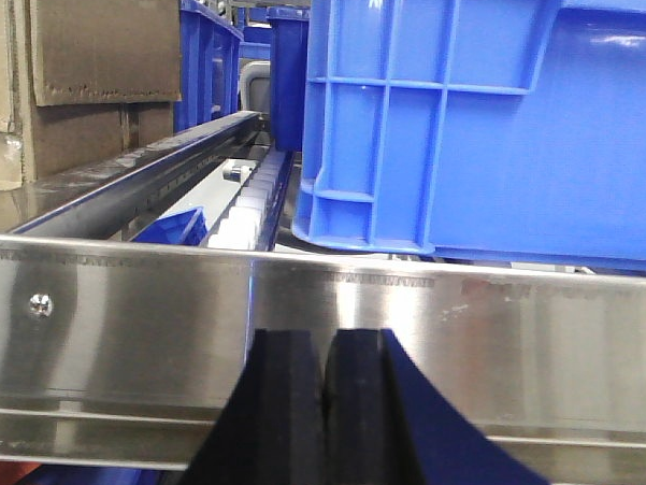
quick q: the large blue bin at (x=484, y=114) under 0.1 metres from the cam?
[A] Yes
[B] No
[B]
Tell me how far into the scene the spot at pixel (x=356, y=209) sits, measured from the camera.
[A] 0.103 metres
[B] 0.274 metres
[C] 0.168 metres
[B]
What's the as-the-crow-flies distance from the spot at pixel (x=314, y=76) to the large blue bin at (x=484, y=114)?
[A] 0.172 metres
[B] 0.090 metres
[B]
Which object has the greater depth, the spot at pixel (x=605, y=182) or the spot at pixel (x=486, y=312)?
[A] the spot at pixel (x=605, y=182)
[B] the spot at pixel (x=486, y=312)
[A]
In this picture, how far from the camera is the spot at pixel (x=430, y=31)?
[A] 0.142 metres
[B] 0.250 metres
[B]
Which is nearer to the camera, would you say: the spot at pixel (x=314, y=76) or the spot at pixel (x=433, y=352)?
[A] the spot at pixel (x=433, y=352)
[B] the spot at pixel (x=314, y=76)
[A]
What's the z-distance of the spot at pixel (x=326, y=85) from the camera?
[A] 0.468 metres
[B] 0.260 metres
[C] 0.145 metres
[B]
